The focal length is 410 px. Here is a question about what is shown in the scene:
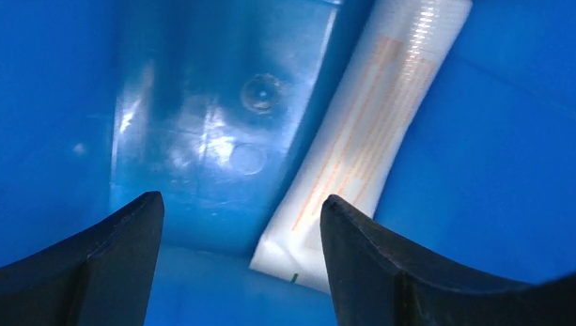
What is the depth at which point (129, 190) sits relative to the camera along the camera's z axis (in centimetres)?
19.3

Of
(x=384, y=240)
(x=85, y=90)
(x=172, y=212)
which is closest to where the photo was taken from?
(x=384, y=240)

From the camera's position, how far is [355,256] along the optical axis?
10.7cm

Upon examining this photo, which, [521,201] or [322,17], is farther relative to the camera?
[322,17]

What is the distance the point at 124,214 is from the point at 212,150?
0.256ft

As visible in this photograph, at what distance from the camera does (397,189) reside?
0.677ft

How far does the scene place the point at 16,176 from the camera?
0.108 meters

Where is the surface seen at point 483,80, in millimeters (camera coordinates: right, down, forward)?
(76, -32, 166)

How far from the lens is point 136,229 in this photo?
0.114 meters

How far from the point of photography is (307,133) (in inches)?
7.50

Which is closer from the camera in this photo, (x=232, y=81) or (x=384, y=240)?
(x=384, y=240)

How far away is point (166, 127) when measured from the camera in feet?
0.592

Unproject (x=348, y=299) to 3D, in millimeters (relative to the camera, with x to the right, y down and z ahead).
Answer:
(16, 38, 115)

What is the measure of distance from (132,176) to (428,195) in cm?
13.8

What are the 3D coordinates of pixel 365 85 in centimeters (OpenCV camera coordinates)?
(3.0, -3.1, 16.4)

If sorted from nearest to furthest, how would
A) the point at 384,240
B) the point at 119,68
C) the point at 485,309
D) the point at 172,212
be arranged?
1. the point at 485,309
2. the point at 384,240
3. the point at 119,68
4. the point at 172,212

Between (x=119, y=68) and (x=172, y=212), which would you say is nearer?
(x=119, y=68)

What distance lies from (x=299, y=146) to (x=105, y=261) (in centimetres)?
11.9

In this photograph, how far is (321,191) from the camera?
0.599ft

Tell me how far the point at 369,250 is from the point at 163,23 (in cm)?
12.2

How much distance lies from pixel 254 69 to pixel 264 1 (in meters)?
0.028

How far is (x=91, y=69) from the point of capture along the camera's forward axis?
0.462 ft
